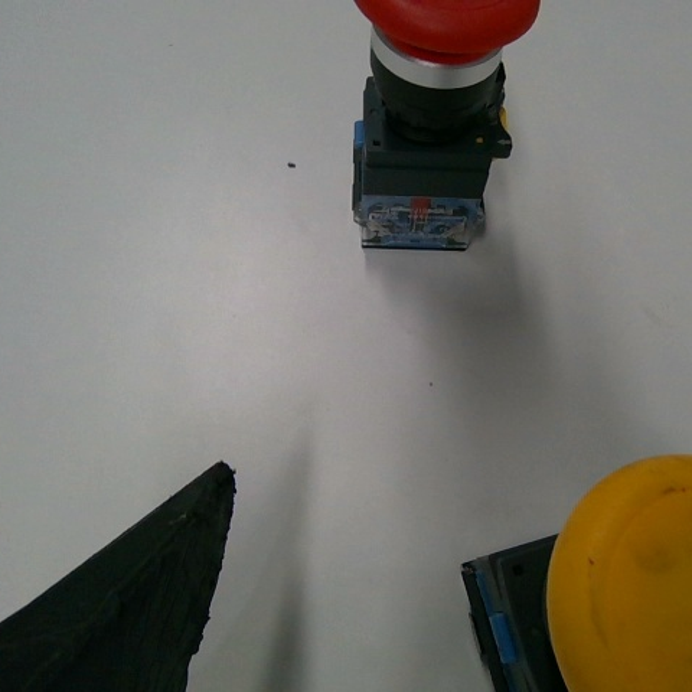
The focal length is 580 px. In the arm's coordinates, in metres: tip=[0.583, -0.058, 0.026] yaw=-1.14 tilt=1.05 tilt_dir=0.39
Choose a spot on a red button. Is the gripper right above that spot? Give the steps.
Red button: at (428, 121)
Spot straight below the gripper: (437, 535)
Error right in the picture ≈ -0.007 m
Error up in the picture ≈ 0.076 m
Picture right, in the arm's axes = (cos(yaw), sin(yaw)) = (cos(-1.14), sin(-1.14)) = (0.418, -0.909)
Picture up, in the arm's axes = (-sin(yaw), cos(yaw)) = (0.909, 0.418)
Move = error right * picture right + error up * picture up = -0.007 * (0.418, -0.909) + 0.076 * (0.909, 0.418) = (0.066, 0.038) m
Target = tip + move = (0.583, -0.058) + (0.066, 0.038) = (0.649, -0.020) m
Distance to move = sqrt(0.066^2 + 0.038^2) = 0.076 m
Lined up (within 0.02 m)? 0.076 >= 0.02, so no
